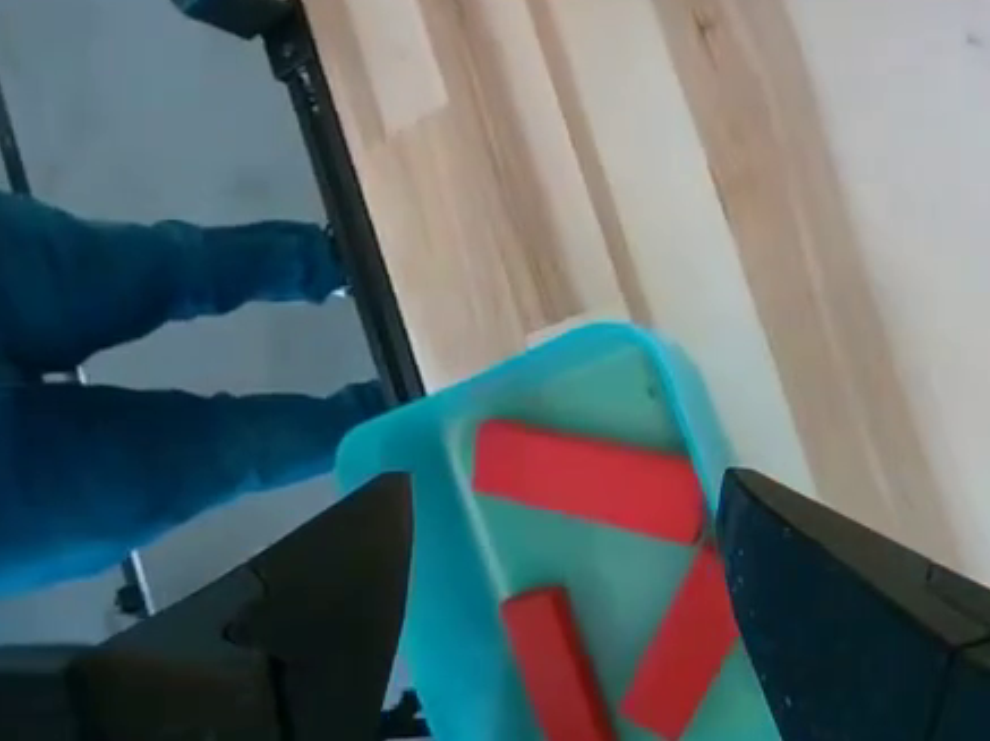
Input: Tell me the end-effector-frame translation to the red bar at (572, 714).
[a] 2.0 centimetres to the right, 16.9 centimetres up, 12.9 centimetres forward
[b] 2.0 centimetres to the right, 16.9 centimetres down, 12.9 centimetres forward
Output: b
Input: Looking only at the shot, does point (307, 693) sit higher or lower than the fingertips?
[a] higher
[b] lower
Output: b
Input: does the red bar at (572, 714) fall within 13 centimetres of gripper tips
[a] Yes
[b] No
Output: b
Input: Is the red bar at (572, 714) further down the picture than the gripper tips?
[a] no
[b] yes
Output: b
